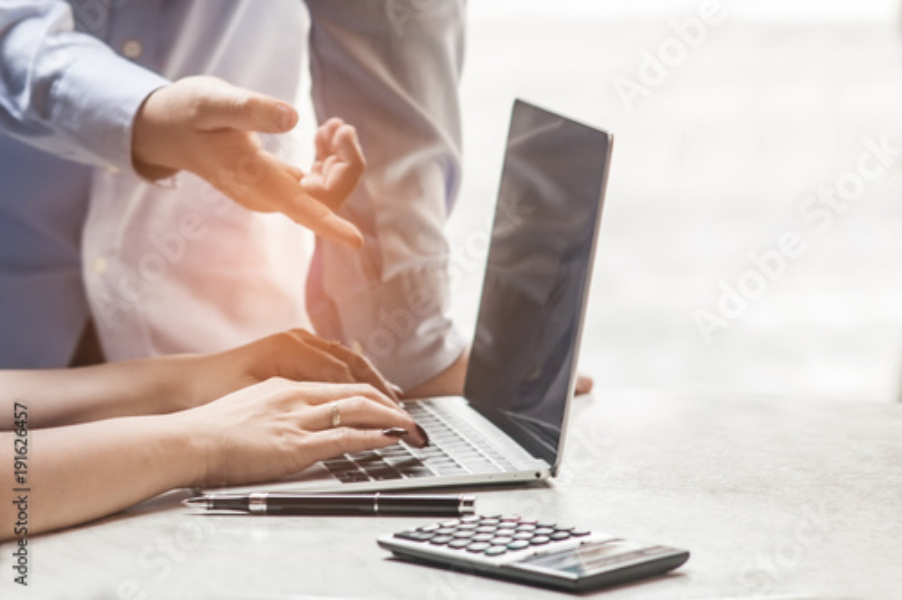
Question: At what distance from the camera does the black pen seen at [341, 503] appear?
Answer: 887 millimeters or so.

Question: Figure out whether the laptop seen at [506, 328] or pixel [199, 65] is nearer the camera.
Answer: The laptop seen at [506, 328] is the nearer one.

Question: So which is further, pixel [74, 127] or the laptop keyboard seen at [428, 460]?
Answer: The more distant is pixel [74, 127].

Question: Give me the range from the camera to the calculator seen at [531, 552].
Answer: Looks like 800 millimeters.

Question: How far into the scene is pixel [67, 240], counting from the camera?
Answer: The depth is 1324 millimeters.

Question: I'm checking: pixel [175, 305] further than 2000 millimeters from the camera?
Answer: No.

Question: how far apart the laptop keyboard seen at [428, 460] and the black pen seen at [341, 503]
Answer: ~93 millimeters

